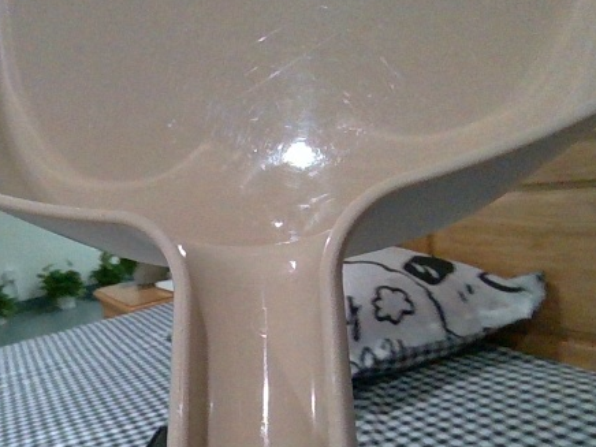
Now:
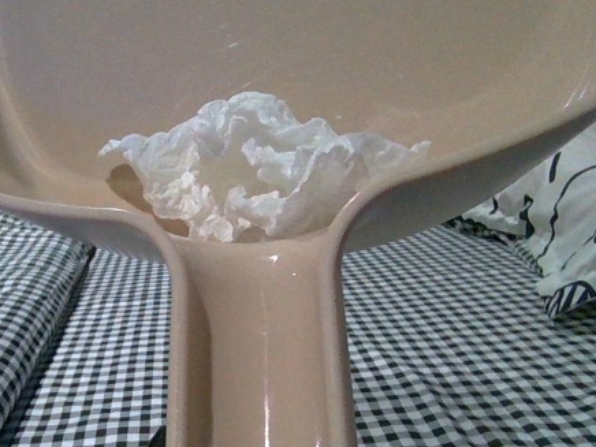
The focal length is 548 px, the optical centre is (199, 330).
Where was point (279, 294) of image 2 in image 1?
moved
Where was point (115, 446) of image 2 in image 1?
out of view
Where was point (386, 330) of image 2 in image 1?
hidden
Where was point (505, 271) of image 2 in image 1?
hidden
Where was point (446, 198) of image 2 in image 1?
on the gripper
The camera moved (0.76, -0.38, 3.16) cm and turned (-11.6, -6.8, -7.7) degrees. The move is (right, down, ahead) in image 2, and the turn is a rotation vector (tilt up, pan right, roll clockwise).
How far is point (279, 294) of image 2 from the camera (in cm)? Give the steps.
Same point in image 1: it moved, so can't triangulate
Estimated depth ≈ 9.7 cm
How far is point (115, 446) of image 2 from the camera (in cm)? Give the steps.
Same point in image 1: out of view, so can't triangulate
Estimated depth ≈ 52.5 cm
